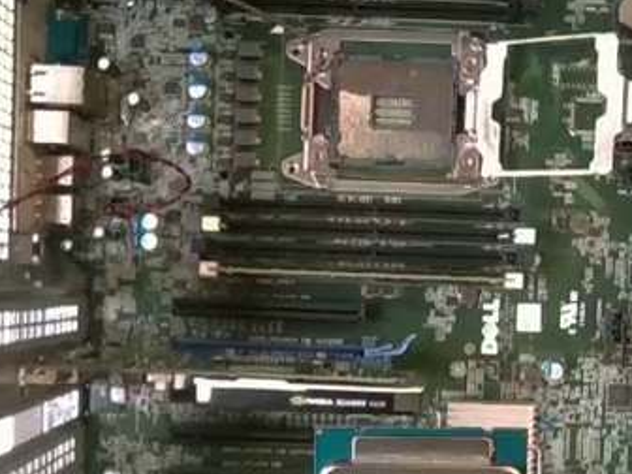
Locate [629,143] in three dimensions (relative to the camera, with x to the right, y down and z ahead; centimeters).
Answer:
(14.6, -4.3, 34.3)

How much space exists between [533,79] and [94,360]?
0.235m

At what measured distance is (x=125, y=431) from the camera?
359 millimetres

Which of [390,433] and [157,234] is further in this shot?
[157,234]

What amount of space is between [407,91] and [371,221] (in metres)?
0.063

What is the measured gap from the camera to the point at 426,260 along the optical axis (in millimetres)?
351

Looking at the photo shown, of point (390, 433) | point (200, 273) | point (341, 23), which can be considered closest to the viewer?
point (390, 433)

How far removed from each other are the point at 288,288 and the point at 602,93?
16.7cm

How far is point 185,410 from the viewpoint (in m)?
0.356

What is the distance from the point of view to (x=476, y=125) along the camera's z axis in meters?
0.347

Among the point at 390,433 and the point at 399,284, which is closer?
the point at 390,433

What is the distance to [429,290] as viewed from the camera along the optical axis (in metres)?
0.353

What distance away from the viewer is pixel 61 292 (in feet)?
1.107

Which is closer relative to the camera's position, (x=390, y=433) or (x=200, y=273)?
(x=390, y=433)

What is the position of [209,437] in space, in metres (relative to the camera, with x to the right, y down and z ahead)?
(-0.051, 0.096, 0.352)

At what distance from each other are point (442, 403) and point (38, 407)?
0.593ft

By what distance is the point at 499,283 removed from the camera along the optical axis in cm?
34.8

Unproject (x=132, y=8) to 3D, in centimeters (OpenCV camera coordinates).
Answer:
(-8.7, -10.8, 36.9)

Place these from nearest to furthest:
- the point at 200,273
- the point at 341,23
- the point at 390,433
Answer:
the point at 390,433 → the point at 200,273 → the point at 341,23

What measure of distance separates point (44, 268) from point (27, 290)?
0.046 meters

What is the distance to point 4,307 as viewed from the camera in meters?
0.284

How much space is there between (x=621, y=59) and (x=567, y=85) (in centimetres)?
2.9

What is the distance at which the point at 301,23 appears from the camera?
1.191 ft
